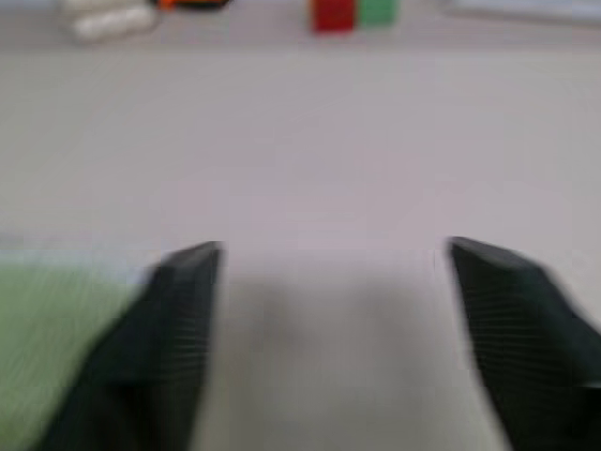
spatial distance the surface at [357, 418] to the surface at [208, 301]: 47 millimeters
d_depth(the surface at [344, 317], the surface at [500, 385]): 54 millimeters
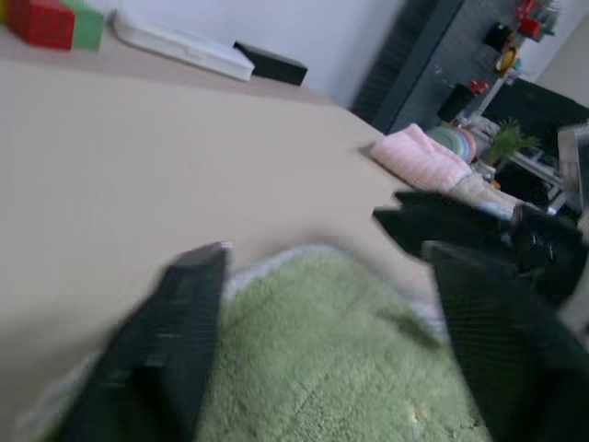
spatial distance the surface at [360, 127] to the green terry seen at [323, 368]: 604 millimeters
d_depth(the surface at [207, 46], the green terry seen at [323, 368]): 411 millimeters
